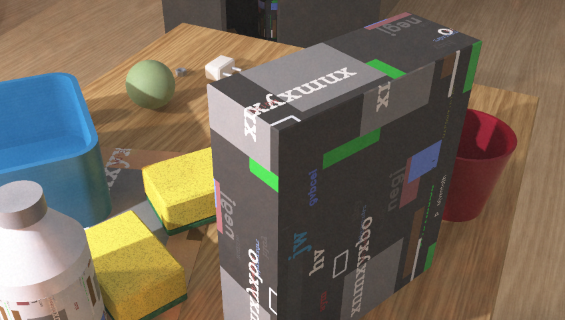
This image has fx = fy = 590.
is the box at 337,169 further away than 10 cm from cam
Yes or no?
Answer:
yes
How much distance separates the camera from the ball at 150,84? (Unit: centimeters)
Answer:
65.6 cm
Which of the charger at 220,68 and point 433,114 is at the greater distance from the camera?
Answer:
the charger at 220,68
